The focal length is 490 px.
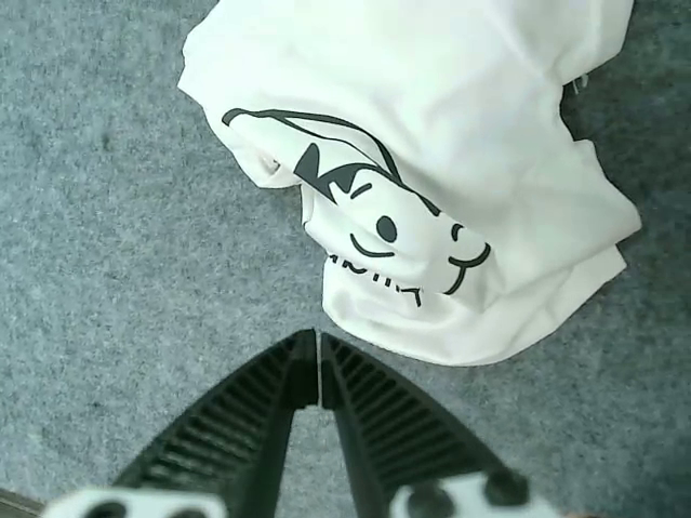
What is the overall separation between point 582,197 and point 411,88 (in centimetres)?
8.1

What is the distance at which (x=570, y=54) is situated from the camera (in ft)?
0.656

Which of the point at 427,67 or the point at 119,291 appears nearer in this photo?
the point at 427,67

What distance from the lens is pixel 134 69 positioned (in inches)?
10.82

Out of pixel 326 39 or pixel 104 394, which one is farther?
pixel 104 394

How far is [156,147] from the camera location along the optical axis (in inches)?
10.85

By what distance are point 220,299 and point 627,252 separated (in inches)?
8.09

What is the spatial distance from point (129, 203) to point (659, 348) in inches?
11.13

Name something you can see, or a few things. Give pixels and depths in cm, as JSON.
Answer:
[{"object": "white shirt", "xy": [433, 195], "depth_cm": 19.8}]

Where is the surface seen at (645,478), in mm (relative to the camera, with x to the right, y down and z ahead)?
(137, 100, 223)

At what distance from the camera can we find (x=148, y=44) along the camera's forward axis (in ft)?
0.891

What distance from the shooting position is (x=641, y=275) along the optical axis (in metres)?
0.220

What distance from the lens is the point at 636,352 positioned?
0.729ft

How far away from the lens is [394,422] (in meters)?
0.096

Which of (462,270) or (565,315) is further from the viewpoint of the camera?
(565,315)

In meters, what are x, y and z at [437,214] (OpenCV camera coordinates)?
(0.033, -0.016, 0.176)

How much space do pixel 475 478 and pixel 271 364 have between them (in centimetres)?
5.4

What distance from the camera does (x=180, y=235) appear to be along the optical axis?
0.277 m
